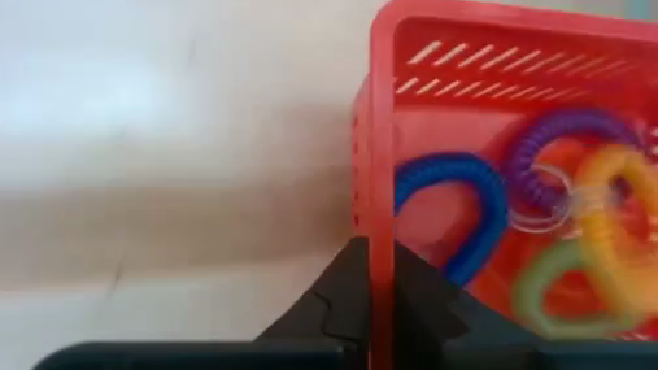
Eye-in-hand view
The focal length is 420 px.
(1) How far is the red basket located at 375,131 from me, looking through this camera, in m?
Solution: 0.080m
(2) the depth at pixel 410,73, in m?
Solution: 0.119m
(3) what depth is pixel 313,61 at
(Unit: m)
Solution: 0.144m
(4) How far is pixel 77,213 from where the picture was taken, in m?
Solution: 0.117m
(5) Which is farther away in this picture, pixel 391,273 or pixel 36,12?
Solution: pixel 36,12
